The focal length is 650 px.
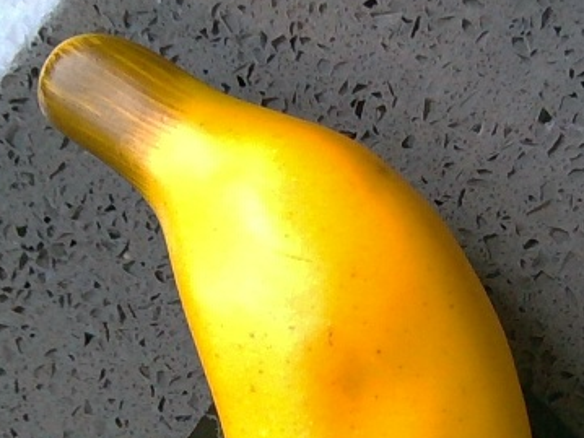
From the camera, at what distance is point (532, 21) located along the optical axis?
0.103m

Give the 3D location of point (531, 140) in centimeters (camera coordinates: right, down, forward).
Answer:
(3.8, -1.2, 10.2)

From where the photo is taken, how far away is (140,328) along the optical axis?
0.110m

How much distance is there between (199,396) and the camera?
0.108 meters

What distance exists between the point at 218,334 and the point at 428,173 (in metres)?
0.047

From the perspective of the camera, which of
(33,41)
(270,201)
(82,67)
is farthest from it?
(33,41)

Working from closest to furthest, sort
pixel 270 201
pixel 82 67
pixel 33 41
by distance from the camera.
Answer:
pixel 270 201, pixel 82 67, pixel 33 41

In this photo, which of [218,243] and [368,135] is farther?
[368,135]

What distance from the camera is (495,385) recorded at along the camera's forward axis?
0.231 ft

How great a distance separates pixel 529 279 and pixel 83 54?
0.075 meters

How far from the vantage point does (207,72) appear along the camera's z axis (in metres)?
0.112

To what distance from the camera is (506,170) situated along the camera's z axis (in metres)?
0.102

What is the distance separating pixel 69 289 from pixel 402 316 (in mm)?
67

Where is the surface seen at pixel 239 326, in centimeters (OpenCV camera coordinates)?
(-0.6, 1.2, 7.3)

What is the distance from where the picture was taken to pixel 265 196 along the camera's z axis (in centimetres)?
7.5

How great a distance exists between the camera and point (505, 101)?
10.3 cm

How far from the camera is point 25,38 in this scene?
0.118m

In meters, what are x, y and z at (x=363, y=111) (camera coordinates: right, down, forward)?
(0.012, -0.017, 0.107)

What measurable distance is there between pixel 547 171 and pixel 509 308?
0.074 feet

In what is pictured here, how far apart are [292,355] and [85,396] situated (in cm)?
5.7

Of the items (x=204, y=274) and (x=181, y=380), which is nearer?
(x=204, y=274)
